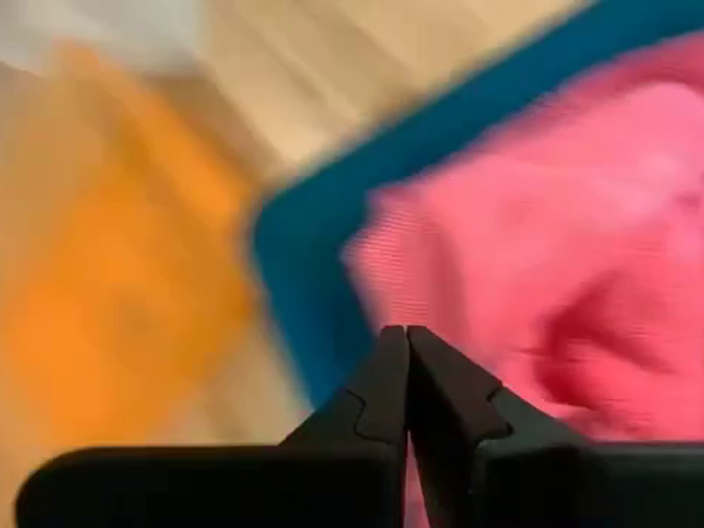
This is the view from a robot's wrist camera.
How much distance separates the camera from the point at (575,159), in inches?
The camera is 7 in from the point at (575,159).
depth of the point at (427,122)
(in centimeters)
The depth is 21 cm.
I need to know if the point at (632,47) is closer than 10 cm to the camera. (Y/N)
N.
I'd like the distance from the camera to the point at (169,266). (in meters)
About 0.33 m.
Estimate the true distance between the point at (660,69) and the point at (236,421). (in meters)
That's roughly 0.29 m.
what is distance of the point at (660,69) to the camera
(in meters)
Roughly 0.20 m from the viewpoint.
